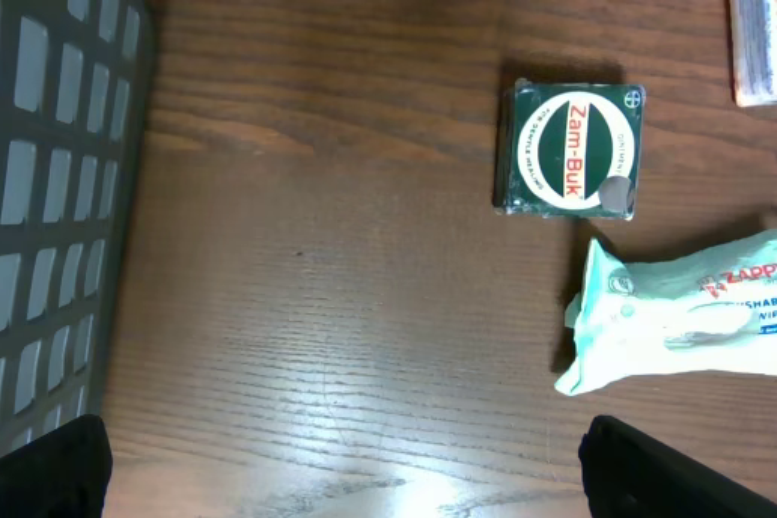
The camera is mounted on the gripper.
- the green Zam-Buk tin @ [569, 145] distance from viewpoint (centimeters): 23.1
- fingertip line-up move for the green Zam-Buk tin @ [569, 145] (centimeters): 11.0 to the right / 2.5 up
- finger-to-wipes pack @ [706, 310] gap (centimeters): 21.4
